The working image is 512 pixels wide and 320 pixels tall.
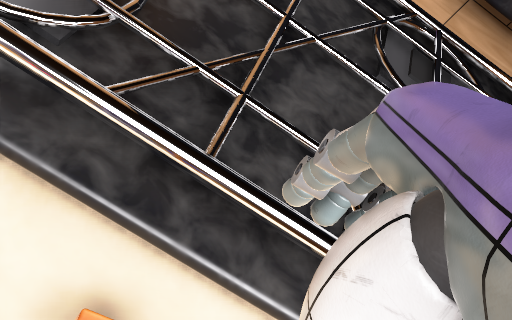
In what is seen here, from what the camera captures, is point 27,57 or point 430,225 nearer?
point 430,225

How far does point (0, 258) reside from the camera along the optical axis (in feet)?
1.314

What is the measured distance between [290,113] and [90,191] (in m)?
0.311

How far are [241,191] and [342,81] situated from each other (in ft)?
1.213

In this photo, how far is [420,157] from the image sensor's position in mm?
98

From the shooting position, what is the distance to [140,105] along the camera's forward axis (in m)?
0.536

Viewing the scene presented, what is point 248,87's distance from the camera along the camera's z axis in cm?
58.8

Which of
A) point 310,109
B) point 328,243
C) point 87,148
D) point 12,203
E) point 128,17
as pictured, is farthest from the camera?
point 310,109

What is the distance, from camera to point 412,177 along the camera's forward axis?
0.330 feet

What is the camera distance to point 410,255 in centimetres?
8.4

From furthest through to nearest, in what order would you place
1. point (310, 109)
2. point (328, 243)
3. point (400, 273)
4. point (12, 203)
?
1. point (310, 109)
2. point (328, 243)
3. point (12, 203)
4. point (400, 273)

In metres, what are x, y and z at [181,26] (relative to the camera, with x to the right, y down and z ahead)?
(-0.101, -0.182, 0.650)

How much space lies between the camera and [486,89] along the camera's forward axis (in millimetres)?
1064

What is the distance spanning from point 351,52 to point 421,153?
785mm

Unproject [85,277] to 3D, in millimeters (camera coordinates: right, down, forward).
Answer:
(-152, 105, 427)

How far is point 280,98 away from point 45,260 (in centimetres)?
37.8

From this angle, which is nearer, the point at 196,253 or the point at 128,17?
the point at 196,253

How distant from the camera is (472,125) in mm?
90

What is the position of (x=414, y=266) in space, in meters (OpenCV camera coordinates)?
(0.028, 0.019, 0.083)

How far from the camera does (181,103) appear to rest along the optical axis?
1.868ft

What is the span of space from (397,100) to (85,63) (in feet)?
1.554

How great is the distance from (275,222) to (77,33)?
313mm
